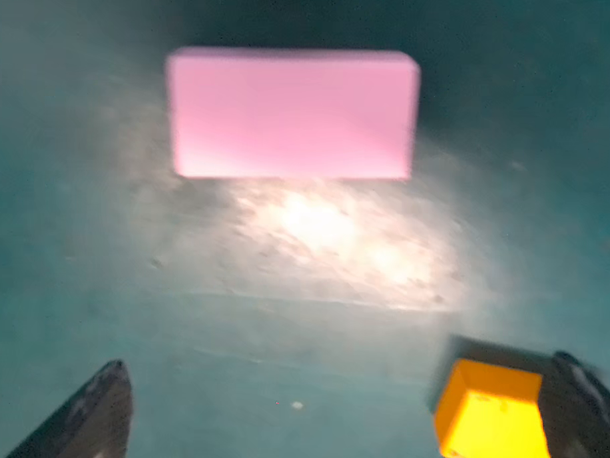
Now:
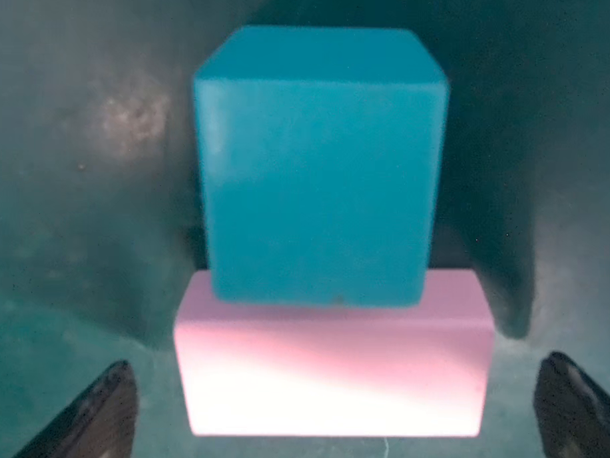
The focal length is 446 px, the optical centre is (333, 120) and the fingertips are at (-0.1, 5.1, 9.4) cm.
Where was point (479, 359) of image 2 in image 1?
[405, 98]
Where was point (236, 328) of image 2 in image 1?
[218, 64]
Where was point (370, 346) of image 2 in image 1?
[323, 85]
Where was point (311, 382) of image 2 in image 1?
[276, 119]
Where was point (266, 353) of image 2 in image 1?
[242, 87]
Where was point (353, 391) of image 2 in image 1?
[309, 127]
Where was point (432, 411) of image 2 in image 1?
[370, 149]
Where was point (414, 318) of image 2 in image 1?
[357, 62]
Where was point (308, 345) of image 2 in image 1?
[275, 83]
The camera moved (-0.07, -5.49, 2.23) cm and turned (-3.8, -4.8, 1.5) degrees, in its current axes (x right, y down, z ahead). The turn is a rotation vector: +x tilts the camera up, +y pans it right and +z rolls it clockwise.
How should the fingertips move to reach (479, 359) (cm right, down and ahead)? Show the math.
Same point in image 1: (405, 98)
Lens distortion: small
Corrected for the turn = (405, 98) rotated by (3.8, 4.8, -1.5) degrees = (443, 65)
Parallax in y = 65 − 359 = -294 px
Pixels from centre = 65 − 120 = -55 px
Depth = (focal length × move down − pixels from centre × move ahead) ÷ parallax = (446 × (-5.49) − (-55) × 2.23) ÷ (-294) = (-2448.54 − (-122.65)) ÷ (-294) = -2325.89 ÷ (-294) = 7.9 cm
Right of the camera ≈ 2.6 cm
Down from the camera ≈ 3.9 cm
Offset = (right, down, depth) − fingertips = (2.6, 3.9, 7.9) − (-0.1, 5.1, 9.4) = (2.7, -1.2, -1.5) cm
Is that point where the fingertips would close? maybe
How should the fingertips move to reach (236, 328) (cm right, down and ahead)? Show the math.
Same point in image 1: (218, 64)
Lens distortion: small
Corrected for the turn = (218, 64) rotated by (3.8, 4.8, -1.5) degrees = (254, 37)
Parallax in y = 37 − 328 = -291 px
Pixels from centre = 37 − 120 = -83 px
Depth = (focal length × move down − pixels from centre × move ahead) ÷ parallax = (446 × (-5.49) − (-83) × 2.23) ÷ (-291) = (-2448.54 − (-185.09)) ÷ (-291) = -2263.45 ÷ (-291) = 7.8 cm
Right of the camera ≈ -1.7 cm
Down from the camera ≈ 3.3 cm
Offset = (right, down, depth) − fingertips = (-1.7, 3.3, 7.8) − (-0.1, 5.1, 9.4) = (-1.6, -1.8, -1.6) cm
Is that point where the fingertips would close? no
